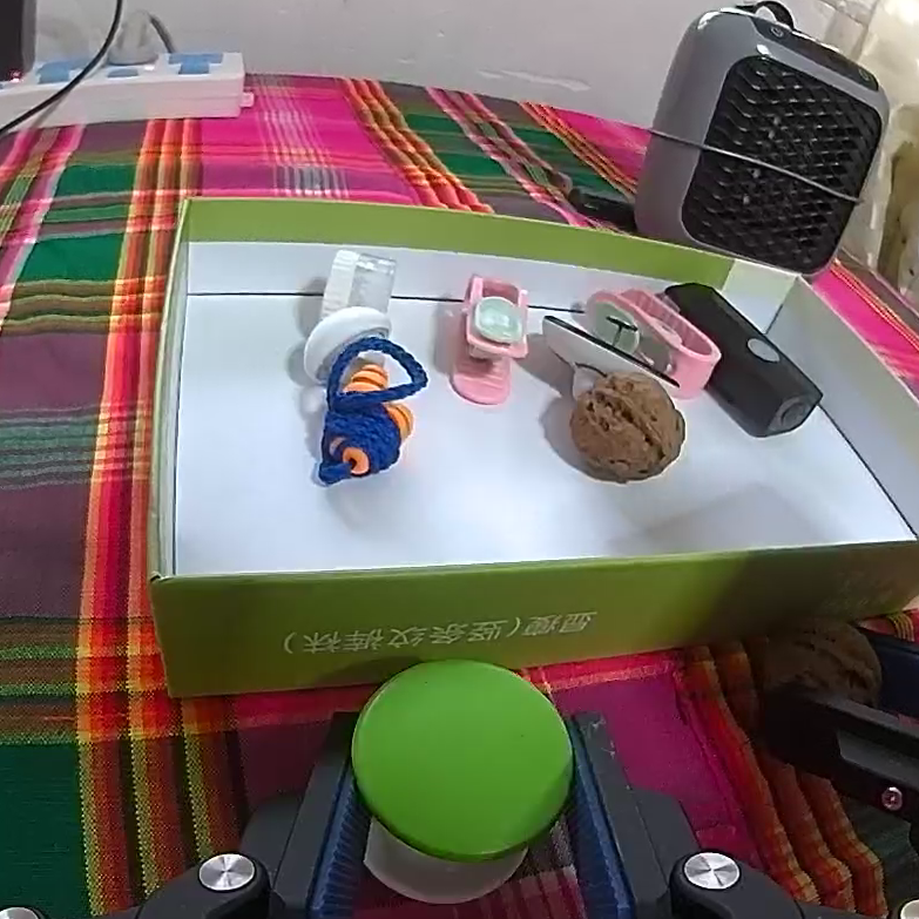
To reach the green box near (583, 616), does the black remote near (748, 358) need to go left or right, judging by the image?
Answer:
left
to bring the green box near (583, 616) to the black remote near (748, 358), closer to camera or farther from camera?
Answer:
farther
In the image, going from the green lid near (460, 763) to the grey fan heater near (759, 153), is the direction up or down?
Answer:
up
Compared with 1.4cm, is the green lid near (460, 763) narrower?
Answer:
No.
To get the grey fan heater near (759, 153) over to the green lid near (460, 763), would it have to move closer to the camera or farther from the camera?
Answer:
closer
